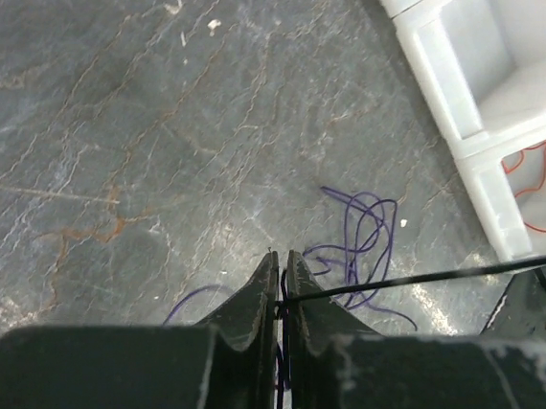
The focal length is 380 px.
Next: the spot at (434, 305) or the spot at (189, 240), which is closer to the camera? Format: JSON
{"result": "spot at (189, 240)"}
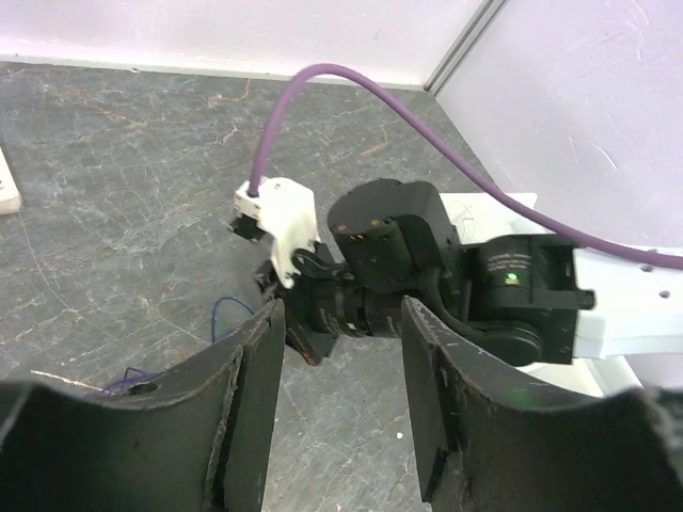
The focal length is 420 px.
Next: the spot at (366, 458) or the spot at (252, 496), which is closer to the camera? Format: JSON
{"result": "spot at (252, 496)"}
